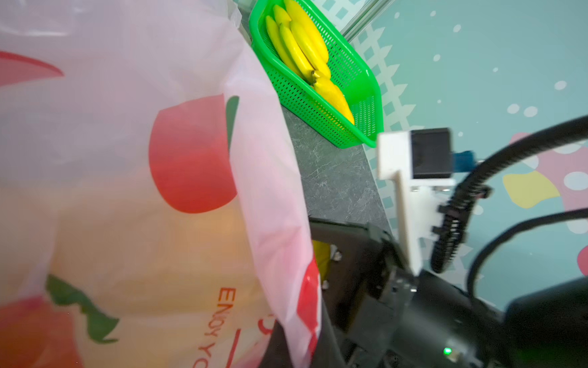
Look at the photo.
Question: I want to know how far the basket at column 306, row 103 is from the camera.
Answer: 458 mm

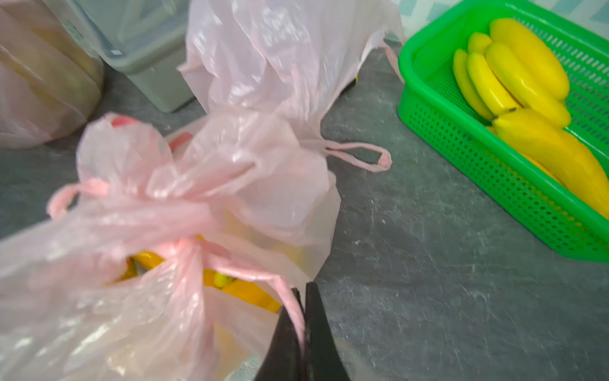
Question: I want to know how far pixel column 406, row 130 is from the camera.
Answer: 363 mm

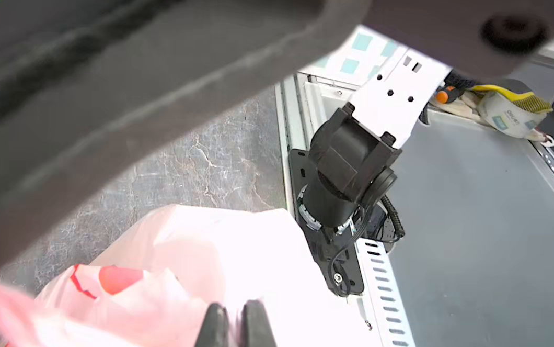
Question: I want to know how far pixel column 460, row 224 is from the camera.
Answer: 558 mm

